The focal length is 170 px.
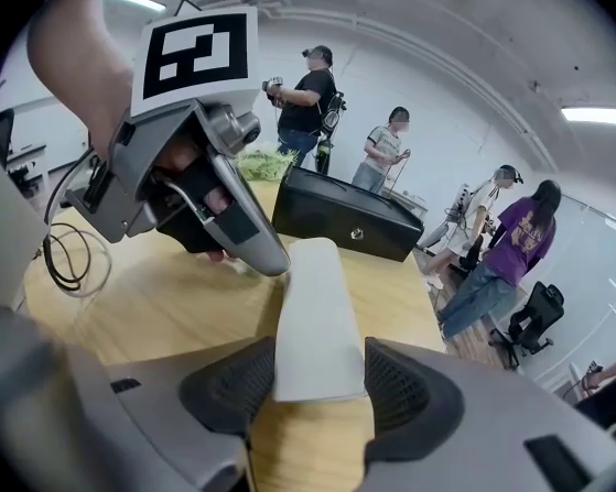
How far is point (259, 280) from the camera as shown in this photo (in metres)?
0.172

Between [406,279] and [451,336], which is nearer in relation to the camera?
[406,279]

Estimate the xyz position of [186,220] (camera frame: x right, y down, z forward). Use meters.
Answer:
(-0.098, -0.021, 0.120)

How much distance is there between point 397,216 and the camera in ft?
0.936

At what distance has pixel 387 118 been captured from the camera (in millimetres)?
2118

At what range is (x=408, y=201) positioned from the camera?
2135mm

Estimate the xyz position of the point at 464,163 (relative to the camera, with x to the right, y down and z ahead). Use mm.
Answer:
(2608, -1457, 2018)

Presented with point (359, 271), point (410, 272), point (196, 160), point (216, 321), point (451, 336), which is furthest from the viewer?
point (451, 336)

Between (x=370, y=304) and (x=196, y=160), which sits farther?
(x=370, y=304)

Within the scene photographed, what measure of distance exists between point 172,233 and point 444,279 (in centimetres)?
323.9

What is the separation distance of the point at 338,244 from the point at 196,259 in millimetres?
198

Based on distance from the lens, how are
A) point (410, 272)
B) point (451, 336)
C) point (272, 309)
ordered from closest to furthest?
point (272, 309)
point (410, 272)
point (451, 336)

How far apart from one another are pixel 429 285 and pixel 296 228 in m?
2.325

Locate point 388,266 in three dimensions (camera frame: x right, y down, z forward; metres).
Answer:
(0.138, 0.035, 0.267)

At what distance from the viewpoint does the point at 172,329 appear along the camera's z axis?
0.103 m

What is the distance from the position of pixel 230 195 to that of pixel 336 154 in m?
2.957

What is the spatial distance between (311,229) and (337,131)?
2.887 m

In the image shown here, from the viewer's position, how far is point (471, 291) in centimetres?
102.4

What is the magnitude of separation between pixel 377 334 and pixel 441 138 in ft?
10.896

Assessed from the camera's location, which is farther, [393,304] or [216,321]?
[393,304]

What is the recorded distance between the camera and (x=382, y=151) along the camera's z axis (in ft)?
5.204

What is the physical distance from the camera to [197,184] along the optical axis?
9.9 cm

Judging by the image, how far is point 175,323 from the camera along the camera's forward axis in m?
0.108
